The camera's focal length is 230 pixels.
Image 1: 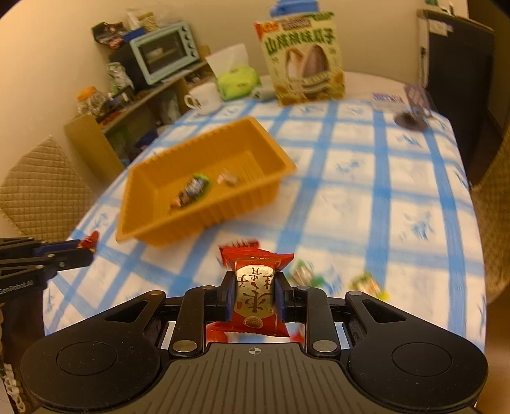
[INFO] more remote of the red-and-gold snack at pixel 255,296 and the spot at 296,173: spot at 296,173
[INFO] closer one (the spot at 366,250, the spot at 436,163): spot at 366,250
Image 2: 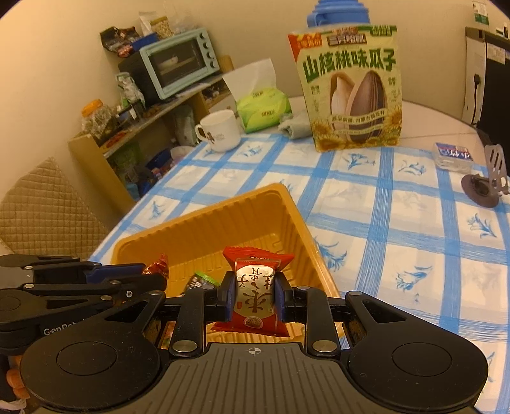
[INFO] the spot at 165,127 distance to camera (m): 1.336
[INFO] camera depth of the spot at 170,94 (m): 0.986
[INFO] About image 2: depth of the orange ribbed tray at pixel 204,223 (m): 0.324
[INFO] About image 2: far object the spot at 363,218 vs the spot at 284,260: spot at 363,218
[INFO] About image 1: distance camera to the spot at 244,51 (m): 0.628
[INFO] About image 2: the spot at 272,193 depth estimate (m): 0.313
